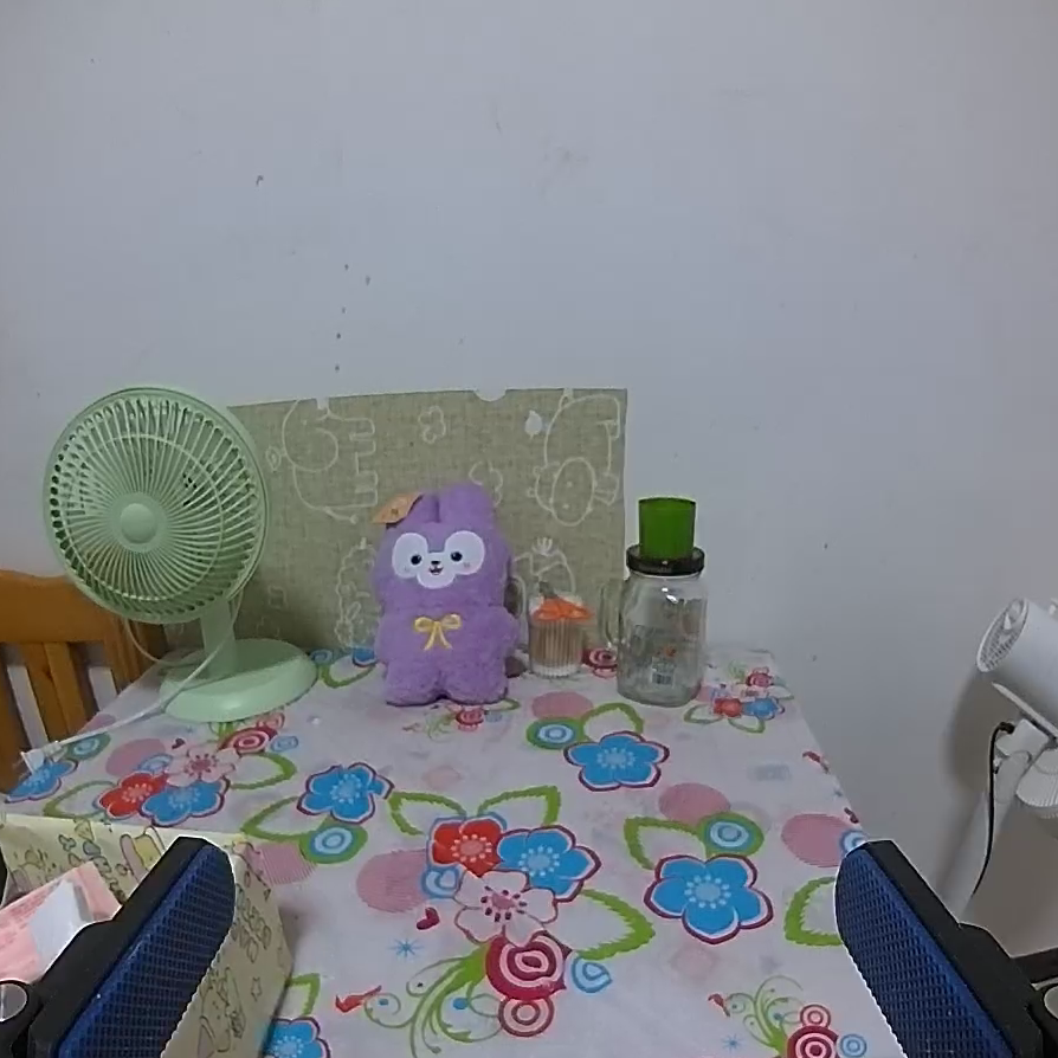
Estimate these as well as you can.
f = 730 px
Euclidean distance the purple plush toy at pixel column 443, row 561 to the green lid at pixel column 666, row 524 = 21.5cm
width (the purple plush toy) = 12.5cm
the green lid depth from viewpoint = 62.9cm
